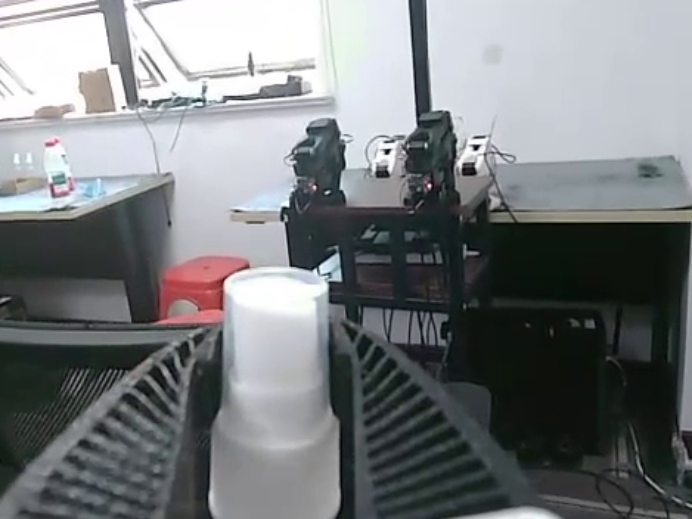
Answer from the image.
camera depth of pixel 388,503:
8.9 centimeters.
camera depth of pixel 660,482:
151.3 centimeters.
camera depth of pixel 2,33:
256.0 centimeters.
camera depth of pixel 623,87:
165.8 centimeters.
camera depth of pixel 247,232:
228.9 centimeters.
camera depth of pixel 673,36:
157.4 centimeters.
